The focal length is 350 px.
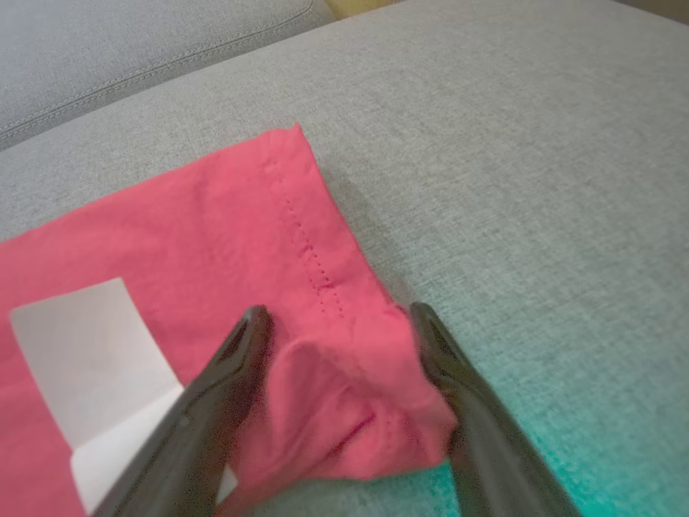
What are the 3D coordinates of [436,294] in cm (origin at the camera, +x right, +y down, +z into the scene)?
(2.6, 1.0, 10.2)

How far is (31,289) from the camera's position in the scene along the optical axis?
0.109 meters

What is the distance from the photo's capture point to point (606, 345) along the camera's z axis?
8.9cm

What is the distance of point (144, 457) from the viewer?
0.187ft

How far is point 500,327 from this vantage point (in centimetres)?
9.5

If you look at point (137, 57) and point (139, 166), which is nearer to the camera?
point (139, 166)

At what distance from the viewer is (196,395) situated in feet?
0.234

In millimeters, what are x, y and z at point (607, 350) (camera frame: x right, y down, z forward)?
(67, 23, 89)

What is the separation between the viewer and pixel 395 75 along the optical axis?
0.610 ft

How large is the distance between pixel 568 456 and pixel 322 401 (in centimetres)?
5.6

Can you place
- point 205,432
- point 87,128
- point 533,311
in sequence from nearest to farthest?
point 205,432 < point 533,311 < point 87,128

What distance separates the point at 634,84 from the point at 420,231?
0.431ft

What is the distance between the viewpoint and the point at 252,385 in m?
0.083

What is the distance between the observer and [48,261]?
0.377 ft

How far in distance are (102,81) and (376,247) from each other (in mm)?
387

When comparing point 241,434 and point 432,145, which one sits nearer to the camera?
point 241,434

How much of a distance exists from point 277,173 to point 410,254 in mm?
51

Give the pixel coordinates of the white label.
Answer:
(89, 344)
